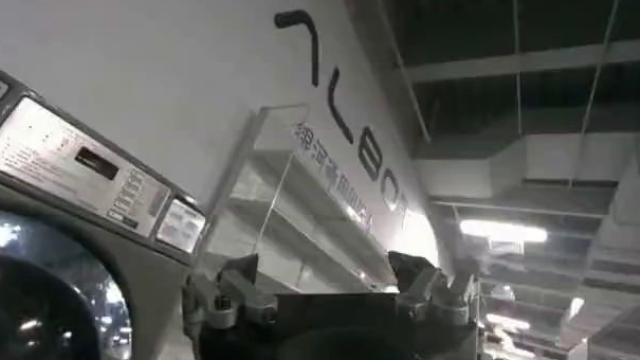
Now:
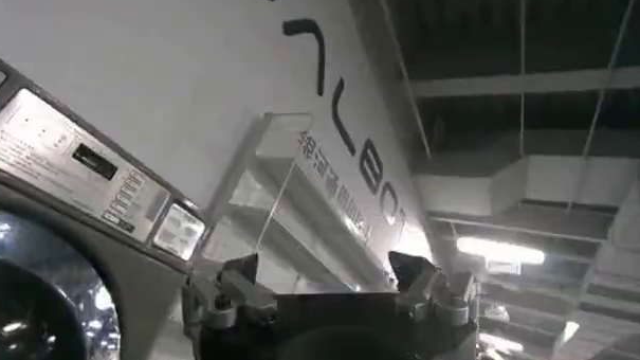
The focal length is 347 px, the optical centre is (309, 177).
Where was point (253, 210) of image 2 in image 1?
[254, 202]
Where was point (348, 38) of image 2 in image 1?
[341, 27]
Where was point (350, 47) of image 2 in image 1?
[343, 35]
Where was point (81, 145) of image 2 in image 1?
[83, 148]
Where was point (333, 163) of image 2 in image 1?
[332, 153]
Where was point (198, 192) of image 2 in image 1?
[199, 187]
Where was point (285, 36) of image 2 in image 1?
[277, 29]
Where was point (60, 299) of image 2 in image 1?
[75, 296]
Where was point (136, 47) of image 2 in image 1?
[130, 48]
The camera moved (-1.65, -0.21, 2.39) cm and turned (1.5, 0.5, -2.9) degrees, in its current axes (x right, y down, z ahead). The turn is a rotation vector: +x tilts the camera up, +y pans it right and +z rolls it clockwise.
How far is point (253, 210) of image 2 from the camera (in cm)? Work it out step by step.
Same point in image 1: (254, 202)
Lens distortion: small
Without the rotation = (254, 202) rotated by (-1.5, -0.5, 2.9) degrees = (249, 208)
Parallax in x = 249 - 253 = -4 px, too small to triangulate
Estimated depth ≈ 143.3 cm
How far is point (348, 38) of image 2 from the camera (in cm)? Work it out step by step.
Same point in image 1: (341, 27)
Lens distortion: small
Without the rotation = (341, 27) rotated by (-1.5, -0.5, 2.9) degrees = (345, 39)
Parallax in x = 345 - 348 = -3 px, too small to triangulate
Estimated depth ≈ 217.0 cm
